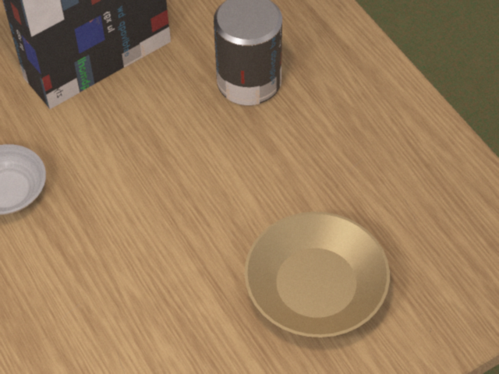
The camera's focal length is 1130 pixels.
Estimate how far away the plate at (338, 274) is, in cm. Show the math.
Real size ≈ 14.4 cm
Opposite edges: (245, 274), (389, 274)
Size in pixels = 389 - 245 = 144 px
Depth = focal length * real size / size in pixels = 1130 * 14.4 / 144 = 113.0 cm
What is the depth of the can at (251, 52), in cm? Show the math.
Real size ≈ 7.1 cm
Opposite edges: (215, 52), (281, 52)
Size in pixels = 281 - 215 = 66 px
Depth = focal length * real size / size in pixels = 1130 * 7.1 / 66 = 121.6 cm
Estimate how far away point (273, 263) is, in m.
1.152
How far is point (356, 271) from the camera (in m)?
1.149
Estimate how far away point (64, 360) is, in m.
1.102
